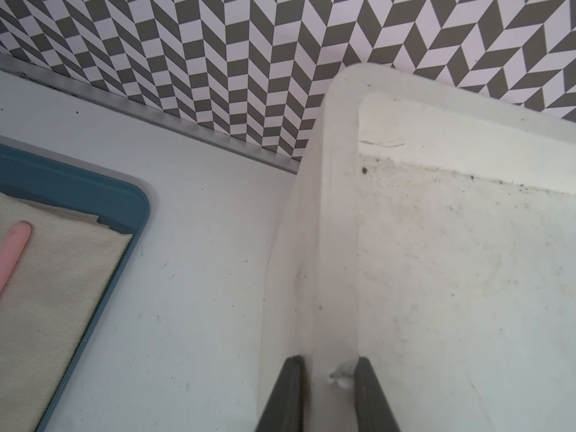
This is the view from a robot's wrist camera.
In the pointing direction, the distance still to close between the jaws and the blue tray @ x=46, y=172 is 23.3 cm.
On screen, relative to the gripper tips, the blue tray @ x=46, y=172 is higher.
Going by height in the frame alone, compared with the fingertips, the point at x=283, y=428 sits lower.
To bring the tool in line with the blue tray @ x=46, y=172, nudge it left.
